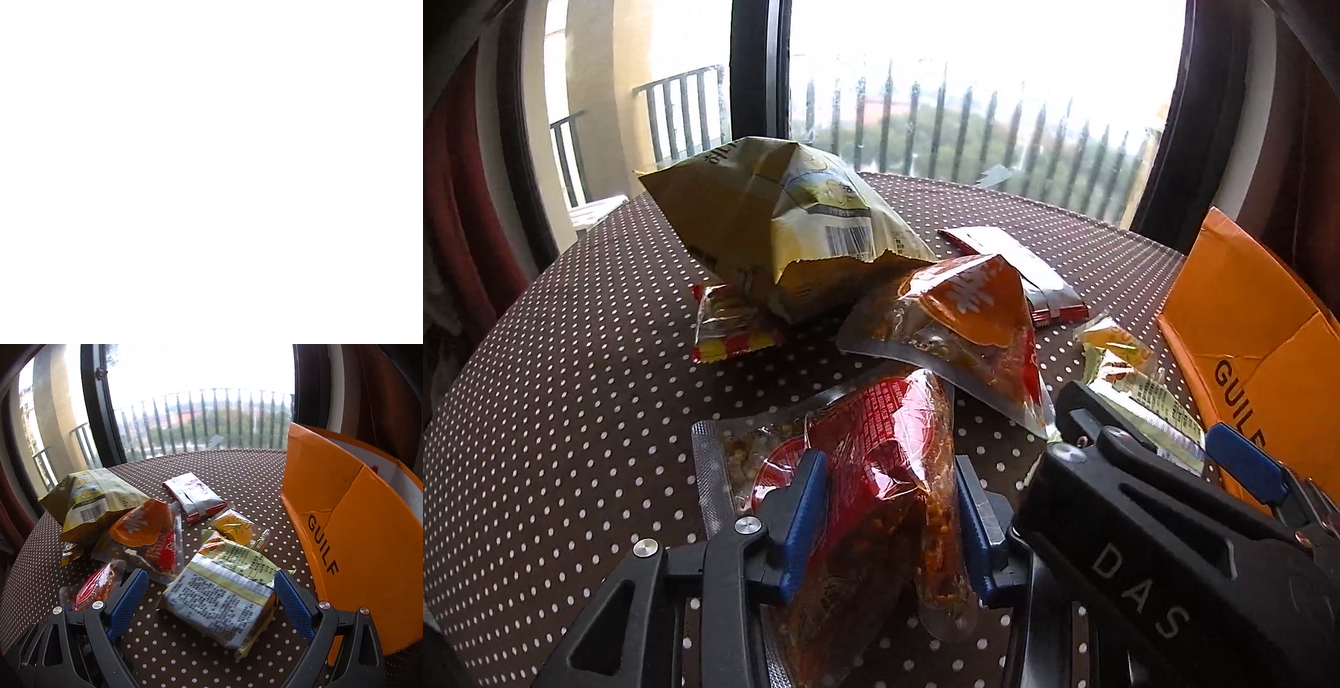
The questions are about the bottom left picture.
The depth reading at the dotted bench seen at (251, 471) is 0.291m.
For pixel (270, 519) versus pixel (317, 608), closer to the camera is pixel (317, 608).
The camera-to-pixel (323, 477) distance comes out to 0.116m.
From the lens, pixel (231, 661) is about 0.092m away.
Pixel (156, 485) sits 0.275m from the camera.
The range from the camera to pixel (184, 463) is 0.335m.
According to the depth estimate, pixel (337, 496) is 0.101m from the camera.
